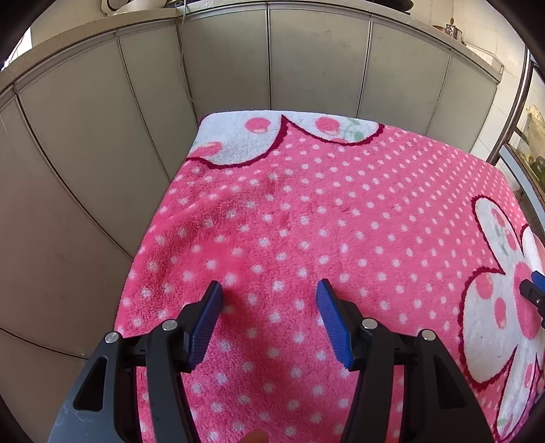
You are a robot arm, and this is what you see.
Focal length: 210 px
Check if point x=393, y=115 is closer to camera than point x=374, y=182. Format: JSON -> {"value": false}
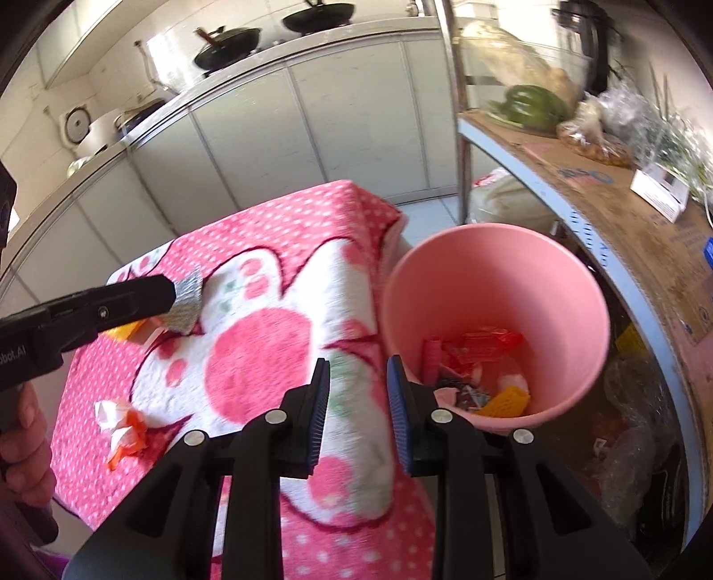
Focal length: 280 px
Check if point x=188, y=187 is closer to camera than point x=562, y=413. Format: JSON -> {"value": false}
